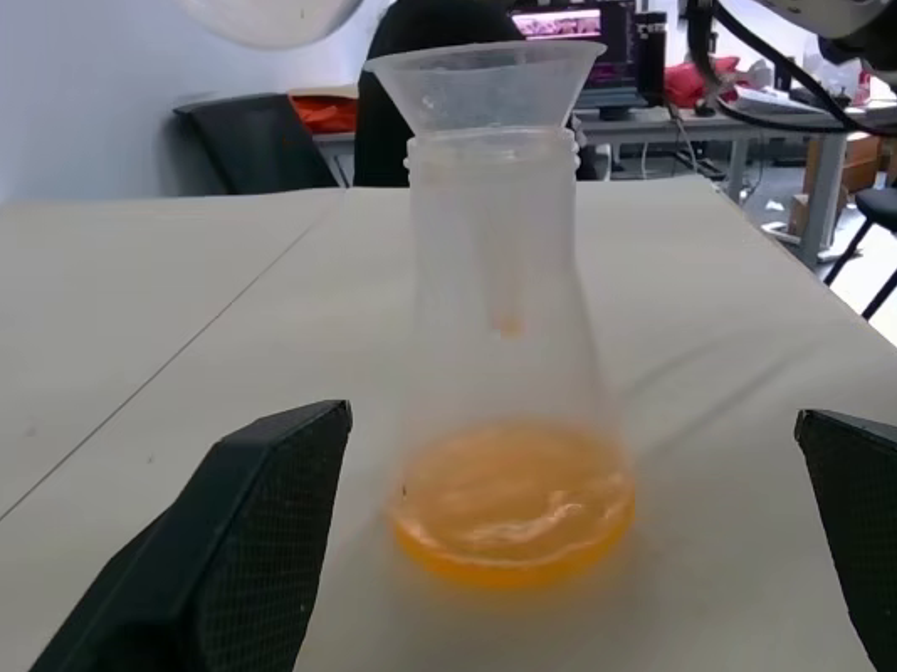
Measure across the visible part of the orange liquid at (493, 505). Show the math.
Physical size: about 8.6 cm
Opposite edges: (388, 511), (632, 498)
Size in pixels = sqrt((632 - 388)^2 + (511 - 498)^2) = 244 px
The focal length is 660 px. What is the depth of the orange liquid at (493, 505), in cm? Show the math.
Distance = focal length * physical size / size in pixels = 660 * 8.6 / 244 = 23.3 cm
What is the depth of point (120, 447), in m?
0.295
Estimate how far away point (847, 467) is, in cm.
8.7
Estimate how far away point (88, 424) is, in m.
0.316
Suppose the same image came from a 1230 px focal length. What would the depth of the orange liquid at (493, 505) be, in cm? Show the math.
Distance = focal length * physical size / size in pixels = 1230 * 8.6 / 244 = 43.4 cm
